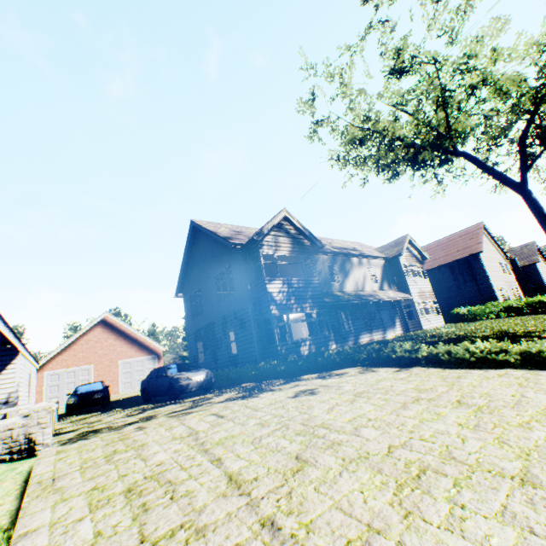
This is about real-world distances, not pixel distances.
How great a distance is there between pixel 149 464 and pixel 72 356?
26.0 meters

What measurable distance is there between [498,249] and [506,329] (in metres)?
27.7

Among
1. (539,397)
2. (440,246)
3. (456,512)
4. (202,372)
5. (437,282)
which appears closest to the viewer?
(456,512)

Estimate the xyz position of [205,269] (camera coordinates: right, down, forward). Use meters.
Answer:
(-4.93, -0.28, 19.86)

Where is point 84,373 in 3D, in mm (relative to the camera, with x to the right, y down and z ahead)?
(-16991, 9013, 24547)

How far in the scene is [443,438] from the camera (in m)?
3.91

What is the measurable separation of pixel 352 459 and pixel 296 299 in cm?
1191

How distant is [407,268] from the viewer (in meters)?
24.6

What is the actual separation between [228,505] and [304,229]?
50.3 ft

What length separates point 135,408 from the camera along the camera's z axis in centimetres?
1205

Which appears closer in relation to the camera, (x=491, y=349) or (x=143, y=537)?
(x=143, y=537)

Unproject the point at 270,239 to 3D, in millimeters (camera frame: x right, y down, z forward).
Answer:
(-125, -1975, 16000)

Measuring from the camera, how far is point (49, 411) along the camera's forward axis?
6359 mm

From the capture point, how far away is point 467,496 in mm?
2678

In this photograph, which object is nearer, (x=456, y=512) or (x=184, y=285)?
(x=456, y=512)

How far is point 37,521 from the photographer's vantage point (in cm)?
323

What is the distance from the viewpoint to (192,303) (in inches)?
930

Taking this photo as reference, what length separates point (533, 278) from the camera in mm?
47281

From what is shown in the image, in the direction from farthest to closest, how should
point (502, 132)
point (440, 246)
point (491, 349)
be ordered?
point (440, 246)
point (502, 132)
point (491, 349)

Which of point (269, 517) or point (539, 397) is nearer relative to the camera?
point (269, 517)

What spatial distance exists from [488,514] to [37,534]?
4578 millimetres

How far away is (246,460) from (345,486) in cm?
161

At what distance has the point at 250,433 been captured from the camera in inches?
202
